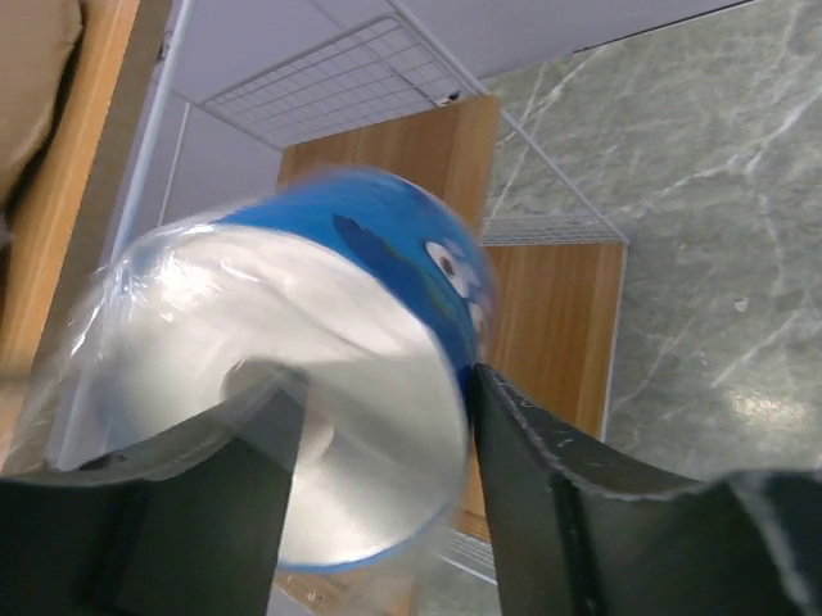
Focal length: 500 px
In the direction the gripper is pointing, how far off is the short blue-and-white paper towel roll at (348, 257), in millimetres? 8
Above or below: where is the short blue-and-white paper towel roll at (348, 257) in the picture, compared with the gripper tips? Above
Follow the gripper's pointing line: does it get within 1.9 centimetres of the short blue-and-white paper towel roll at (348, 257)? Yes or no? No
